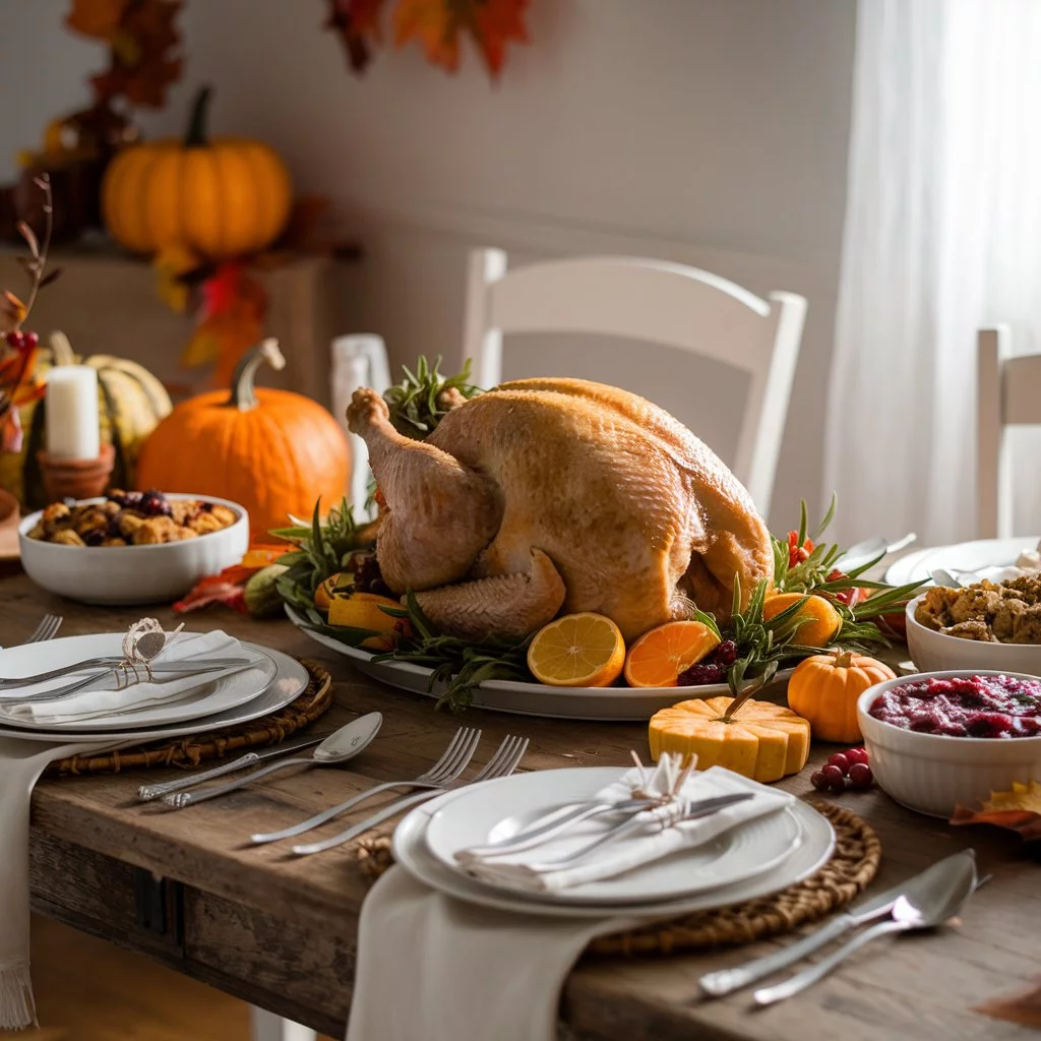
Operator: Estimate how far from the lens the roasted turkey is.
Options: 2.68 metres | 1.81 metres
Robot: 1.81 metres
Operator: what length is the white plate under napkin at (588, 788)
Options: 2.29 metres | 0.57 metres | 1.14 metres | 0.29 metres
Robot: 0.29 metres
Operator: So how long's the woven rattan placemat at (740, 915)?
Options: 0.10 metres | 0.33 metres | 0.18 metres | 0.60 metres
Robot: 0.33 metres
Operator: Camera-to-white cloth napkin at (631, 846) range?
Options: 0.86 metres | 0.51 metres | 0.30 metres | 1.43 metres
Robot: 1.43 metres
